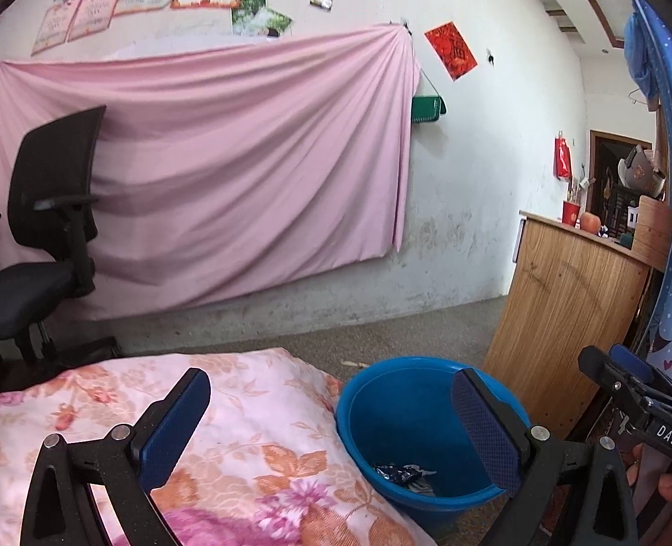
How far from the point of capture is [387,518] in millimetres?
157

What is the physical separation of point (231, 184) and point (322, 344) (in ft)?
2.494

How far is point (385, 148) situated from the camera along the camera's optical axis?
109.4 cm

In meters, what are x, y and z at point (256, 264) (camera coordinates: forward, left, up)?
(1.026, 0.290, 0.034)

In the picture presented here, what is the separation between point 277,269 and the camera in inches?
42.13

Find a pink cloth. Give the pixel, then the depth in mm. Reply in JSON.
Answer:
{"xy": [233, 171], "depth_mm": 894}

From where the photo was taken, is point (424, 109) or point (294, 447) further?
point (424, 109)

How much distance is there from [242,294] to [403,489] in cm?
94.3

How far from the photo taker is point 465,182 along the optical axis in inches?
56.92

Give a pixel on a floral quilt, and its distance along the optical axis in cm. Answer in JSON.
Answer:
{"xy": [242, 441], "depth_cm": 21.8}

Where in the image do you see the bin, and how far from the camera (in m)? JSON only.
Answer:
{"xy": [401, 423], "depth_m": 0.435}

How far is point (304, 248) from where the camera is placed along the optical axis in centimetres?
108.5

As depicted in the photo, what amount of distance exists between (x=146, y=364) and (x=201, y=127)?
0.829 metres

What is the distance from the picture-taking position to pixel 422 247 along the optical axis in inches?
57.03

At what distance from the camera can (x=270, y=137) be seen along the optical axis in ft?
2.965

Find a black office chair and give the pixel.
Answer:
[46, 236]

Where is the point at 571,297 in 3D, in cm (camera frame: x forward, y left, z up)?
(54.2, -59.7, -5.1)

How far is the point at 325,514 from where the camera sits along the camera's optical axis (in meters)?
0.149

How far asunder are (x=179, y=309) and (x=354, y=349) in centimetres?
75.2

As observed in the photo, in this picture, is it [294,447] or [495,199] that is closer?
[294,447]

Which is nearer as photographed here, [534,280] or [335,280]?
[534,280]

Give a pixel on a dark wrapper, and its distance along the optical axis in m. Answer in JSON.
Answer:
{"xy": [403, 474], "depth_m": 0.426}
